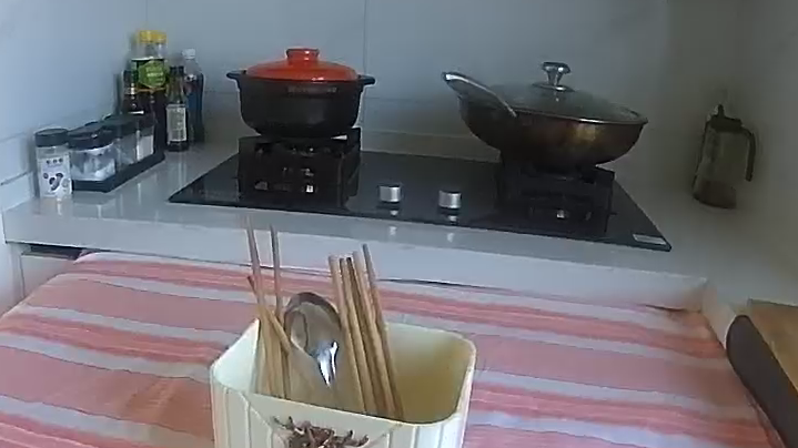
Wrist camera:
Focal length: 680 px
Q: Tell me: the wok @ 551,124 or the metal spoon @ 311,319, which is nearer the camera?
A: metal spoon
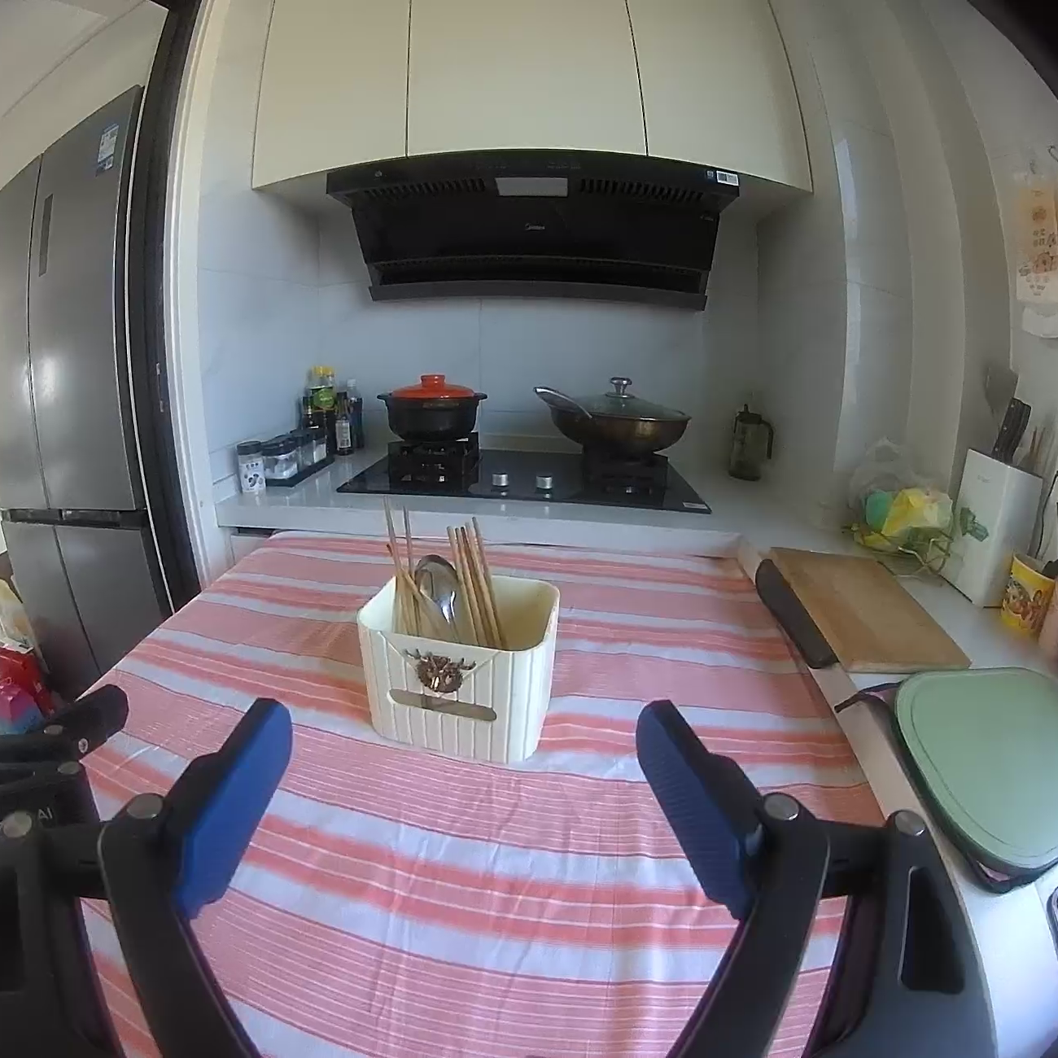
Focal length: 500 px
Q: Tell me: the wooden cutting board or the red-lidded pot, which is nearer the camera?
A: wooden cutting board
